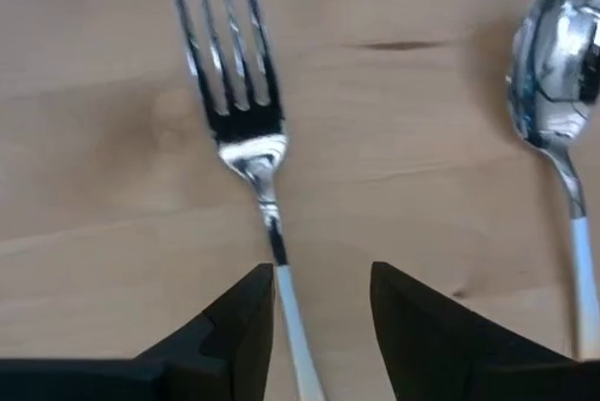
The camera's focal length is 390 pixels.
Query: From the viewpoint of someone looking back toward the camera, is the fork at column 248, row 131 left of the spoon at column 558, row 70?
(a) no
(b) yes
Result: a
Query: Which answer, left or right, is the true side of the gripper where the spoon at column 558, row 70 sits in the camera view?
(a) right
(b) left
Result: a
